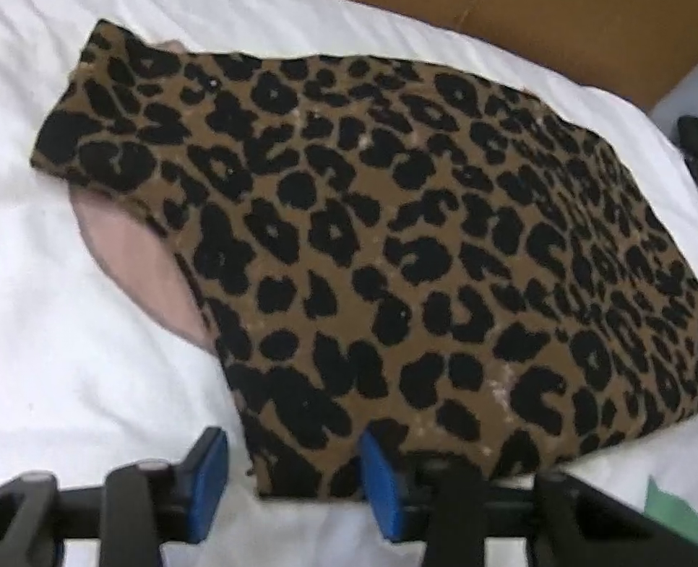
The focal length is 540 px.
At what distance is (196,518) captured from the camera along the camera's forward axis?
0.092m

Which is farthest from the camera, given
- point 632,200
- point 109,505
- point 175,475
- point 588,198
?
point 632,200

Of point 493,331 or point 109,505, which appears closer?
point 109,505

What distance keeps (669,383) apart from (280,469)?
19.7 cm

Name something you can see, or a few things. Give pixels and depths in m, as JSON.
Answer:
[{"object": "folded leopard-print garment", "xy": [391, 248], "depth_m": 0.194}]

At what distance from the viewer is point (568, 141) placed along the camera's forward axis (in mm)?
279

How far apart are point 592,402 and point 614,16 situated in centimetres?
36.2

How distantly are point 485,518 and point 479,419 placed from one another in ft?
0.311

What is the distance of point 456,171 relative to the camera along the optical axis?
22.2 cm

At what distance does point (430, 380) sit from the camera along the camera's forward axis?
0.174 metres

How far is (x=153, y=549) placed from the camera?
2.60 inches

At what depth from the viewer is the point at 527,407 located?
0.589 feet

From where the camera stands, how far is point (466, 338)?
0.604 feet

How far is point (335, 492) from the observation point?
5.93 inches

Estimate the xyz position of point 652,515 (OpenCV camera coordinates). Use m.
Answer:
(0.149, 0.107, 0.207)

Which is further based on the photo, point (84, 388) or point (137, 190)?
point (137, 190)

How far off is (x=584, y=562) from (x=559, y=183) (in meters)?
0.216

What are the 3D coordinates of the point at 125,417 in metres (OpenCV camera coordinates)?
(-0.066, 0.040, 0.144)
